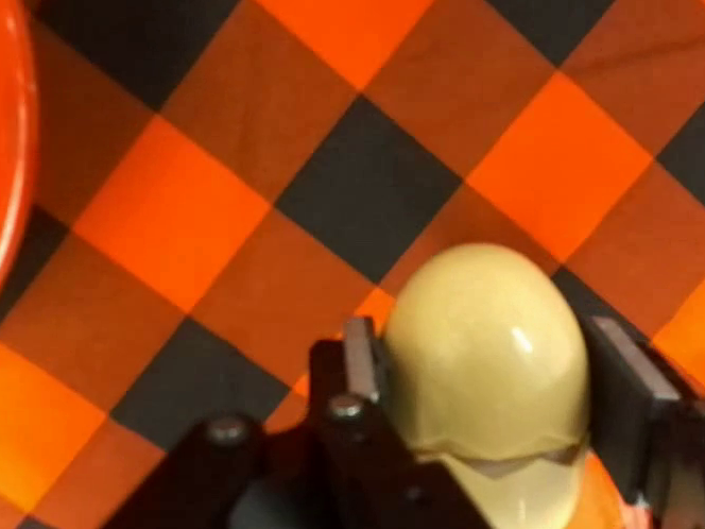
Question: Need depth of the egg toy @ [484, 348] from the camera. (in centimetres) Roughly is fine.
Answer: 15 cm

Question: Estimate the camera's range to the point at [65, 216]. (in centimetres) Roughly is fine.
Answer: 21 cm

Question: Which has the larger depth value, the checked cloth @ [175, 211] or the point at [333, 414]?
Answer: The checked cloth @ [175, 211]

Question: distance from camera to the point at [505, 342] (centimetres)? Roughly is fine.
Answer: 15 cm

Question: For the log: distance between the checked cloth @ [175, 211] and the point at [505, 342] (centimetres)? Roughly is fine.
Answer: 11 cm

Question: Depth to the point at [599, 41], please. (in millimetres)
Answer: 220 mm

